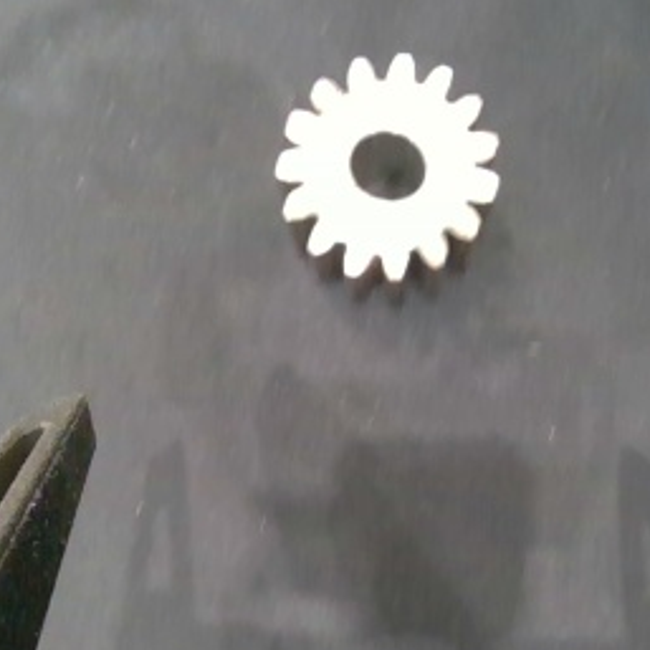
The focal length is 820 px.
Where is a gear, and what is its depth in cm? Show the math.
Location: (388, 158)
Edge pixels: (276, 168), (484, 168)
Size in the image = 484 − 276 = 208 px
True size ≈ 3.9 cm
Depth = focal length × true size / size in the image = 820 × 3.9 / 208 = 15.4 cm
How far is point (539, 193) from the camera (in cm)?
17.9
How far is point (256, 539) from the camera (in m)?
0.178
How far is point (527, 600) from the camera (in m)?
0.177
